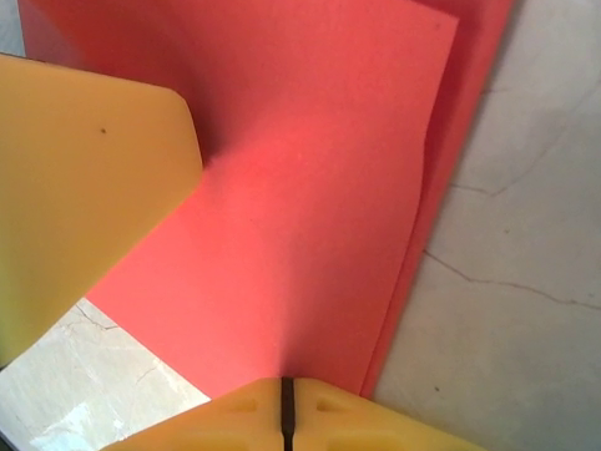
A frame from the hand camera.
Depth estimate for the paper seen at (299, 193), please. ~7.3 centimetres
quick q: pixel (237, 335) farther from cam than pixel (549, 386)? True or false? true
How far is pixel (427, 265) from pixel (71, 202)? ~4.6 centimetres
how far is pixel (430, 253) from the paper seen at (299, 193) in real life ~2.1 centimetres
